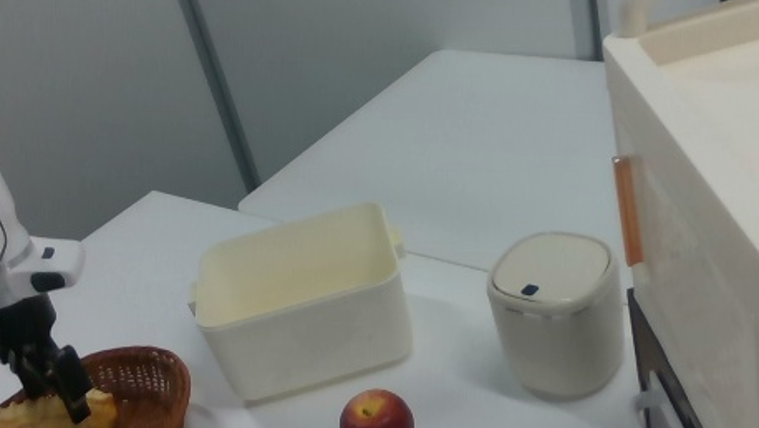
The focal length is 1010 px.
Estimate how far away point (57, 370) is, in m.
1.08
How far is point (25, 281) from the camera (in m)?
1.04
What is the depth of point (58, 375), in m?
1.09
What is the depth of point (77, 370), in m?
1.10
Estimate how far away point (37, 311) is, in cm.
108.3
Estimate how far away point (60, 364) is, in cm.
108.1
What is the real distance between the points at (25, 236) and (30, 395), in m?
0.23
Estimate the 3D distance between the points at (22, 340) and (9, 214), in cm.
14.3
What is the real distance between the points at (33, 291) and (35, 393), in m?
0.20
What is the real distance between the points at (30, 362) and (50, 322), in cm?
5.0
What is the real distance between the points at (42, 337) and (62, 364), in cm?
3.9
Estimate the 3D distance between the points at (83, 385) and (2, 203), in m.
0.22
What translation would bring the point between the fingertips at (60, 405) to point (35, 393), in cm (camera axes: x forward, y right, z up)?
2.2, -3.7, 1.0
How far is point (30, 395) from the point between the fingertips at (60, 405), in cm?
4.5
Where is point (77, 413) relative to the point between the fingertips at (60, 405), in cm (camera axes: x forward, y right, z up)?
-4.4, 3.4, -0.2
